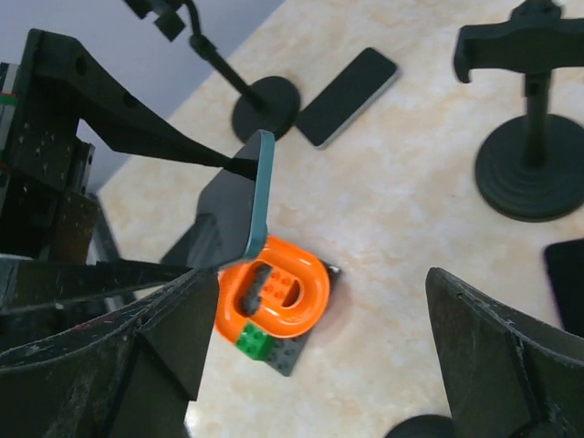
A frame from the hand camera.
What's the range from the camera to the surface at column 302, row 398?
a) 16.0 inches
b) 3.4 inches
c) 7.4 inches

a

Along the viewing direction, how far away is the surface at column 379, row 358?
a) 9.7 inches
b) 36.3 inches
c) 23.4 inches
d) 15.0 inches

d

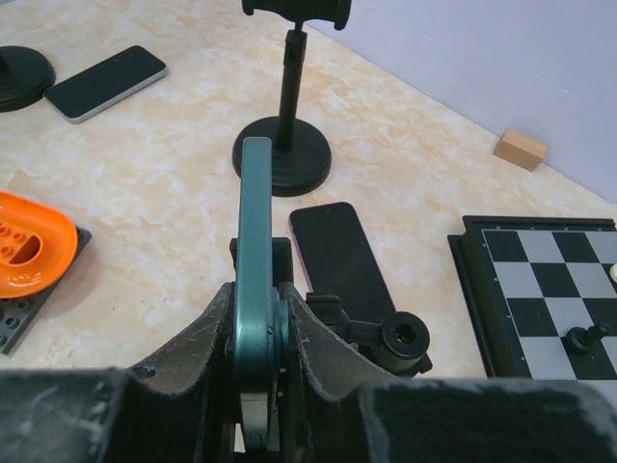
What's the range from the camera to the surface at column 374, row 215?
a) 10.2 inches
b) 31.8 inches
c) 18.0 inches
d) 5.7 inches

c

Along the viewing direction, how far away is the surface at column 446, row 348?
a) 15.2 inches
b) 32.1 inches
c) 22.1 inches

a

